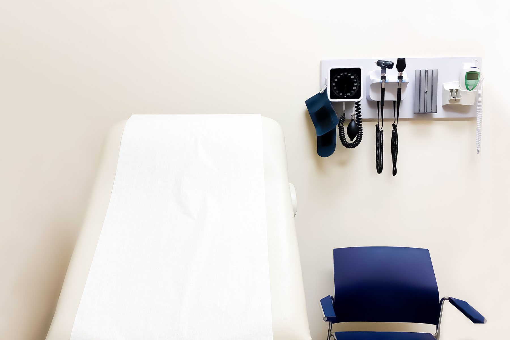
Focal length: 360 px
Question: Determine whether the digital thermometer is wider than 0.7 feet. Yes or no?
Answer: no

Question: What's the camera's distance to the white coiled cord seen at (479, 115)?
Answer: around 6 feet

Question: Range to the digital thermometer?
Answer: around 5 feet

